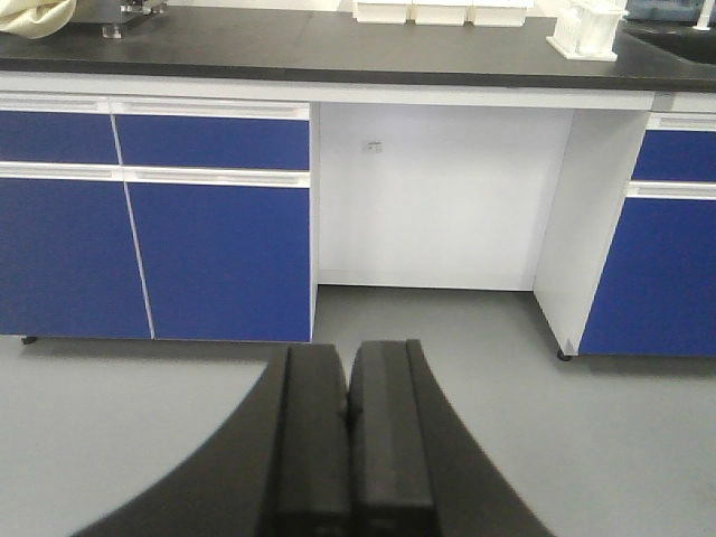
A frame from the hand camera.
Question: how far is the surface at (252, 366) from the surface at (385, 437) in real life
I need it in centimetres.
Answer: 134.8

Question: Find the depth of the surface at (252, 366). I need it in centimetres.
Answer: 138.1

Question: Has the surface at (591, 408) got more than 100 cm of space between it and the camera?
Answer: yep

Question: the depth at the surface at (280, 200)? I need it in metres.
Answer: 1.176

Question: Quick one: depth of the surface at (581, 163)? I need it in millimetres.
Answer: 1363

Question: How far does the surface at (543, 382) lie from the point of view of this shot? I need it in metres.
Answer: 1.388

